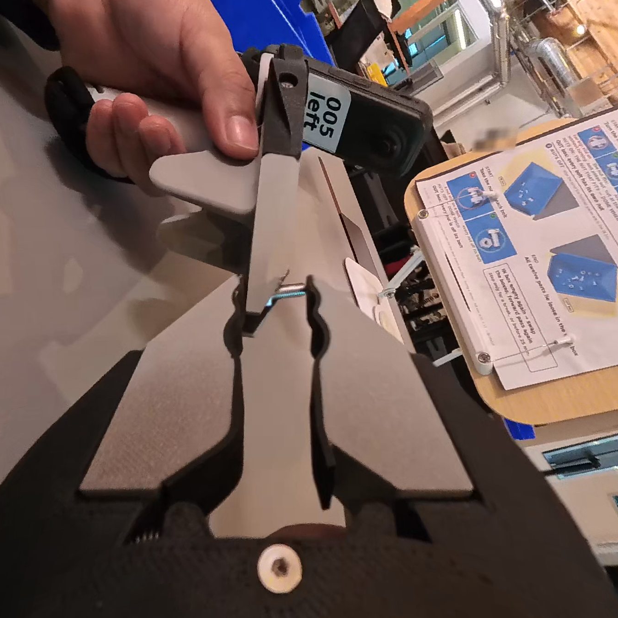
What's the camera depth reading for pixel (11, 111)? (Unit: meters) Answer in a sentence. It's roughly 0.174m from the lens.
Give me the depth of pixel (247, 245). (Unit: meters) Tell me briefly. Estimated at 0.175m.
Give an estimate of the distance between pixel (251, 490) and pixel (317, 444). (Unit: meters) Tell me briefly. Somewhere around 0.169m.
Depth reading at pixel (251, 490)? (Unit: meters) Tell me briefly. 0.217m or so.
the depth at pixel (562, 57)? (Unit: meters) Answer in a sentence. It's 5.214m away.
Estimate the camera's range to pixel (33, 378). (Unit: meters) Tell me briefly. About 0.137m.
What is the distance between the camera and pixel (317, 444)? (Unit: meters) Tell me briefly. Approximately 0.074m.
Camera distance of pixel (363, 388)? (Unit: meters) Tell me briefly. Estimated at 0.085m.
